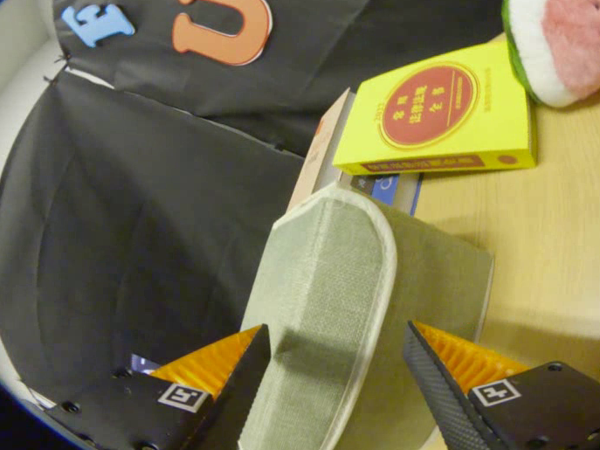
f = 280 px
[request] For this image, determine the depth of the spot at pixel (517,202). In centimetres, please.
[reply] 20.9 cm
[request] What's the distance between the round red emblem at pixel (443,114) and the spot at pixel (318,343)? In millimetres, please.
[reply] 266 mm
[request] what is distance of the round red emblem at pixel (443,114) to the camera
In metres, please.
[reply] 0.240 m
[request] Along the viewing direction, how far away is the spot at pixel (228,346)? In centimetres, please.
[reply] 12.1 cm
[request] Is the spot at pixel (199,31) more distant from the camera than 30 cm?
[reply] Yes
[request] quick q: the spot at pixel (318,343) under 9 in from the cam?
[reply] Yes
